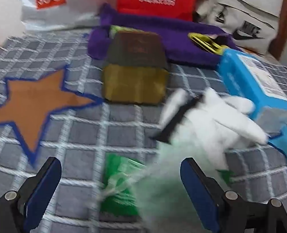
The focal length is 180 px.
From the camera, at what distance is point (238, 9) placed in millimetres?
412

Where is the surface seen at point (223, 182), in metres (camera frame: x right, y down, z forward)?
(0.079, 0.064, 0.149)

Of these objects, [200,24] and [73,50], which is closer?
[73,50]

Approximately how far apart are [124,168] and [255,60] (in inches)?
12.19

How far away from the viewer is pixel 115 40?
0.782 feet

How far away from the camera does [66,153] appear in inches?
6.63

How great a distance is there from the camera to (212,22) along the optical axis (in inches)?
17.87

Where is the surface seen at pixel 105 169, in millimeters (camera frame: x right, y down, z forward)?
(-33, 48, 151)

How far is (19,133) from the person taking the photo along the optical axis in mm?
173

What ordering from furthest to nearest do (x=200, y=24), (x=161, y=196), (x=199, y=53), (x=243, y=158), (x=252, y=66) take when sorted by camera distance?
(x=200, y=24) → (x=199, y=53) → (x=252, y=66) → (x=243, y=158) → (x=161, y=196)

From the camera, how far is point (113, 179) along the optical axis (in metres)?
0.14

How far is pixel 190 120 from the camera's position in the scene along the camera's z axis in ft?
0.62

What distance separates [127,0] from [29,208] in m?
0.51

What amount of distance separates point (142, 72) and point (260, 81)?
18.9 cm

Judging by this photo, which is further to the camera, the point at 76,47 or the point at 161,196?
the point at 76,47

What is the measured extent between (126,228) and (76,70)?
0.25 m

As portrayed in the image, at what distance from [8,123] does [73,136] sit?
0.319ft

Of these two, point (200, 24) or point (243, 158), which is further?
point (200, 24)

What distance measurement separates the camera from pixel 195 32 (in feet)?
1.51

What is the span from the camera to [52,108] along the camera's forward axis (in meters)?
0.21

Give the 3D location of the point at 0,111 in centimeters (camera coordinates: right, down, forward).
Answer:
(-20.2, -0.7, 18.9)

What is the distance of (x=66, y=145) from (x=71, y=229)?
0.09 meters

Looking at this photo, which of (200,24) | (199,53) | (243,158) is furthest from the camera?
(200,24)
